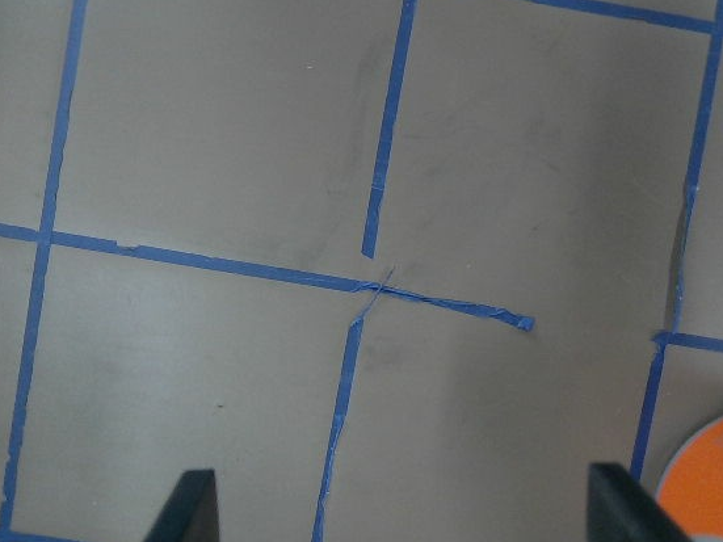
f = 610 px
Quick one: depth of point column 449, row 125?

46.0 cm.

So how far is point column 108, row 394 from point column 49, row 210?

14.7 cm.

How far does the camera sit from point column 13, row 311?

46.0 cm.

Kindly provide the distance between point column 158, row 240 and point column 97, row 341.

9.1 cm.

How far is point column 61, row 265 to point column 449, row 125?

31.3 cm.

Find the distance between point column 49, row 210 and the camera.

45.6 cm.

How far off is point column 158, row 240 from whoever took this picture?

46.0 cm.

Camera distance of point column 61, row 265?

45.9 cm.

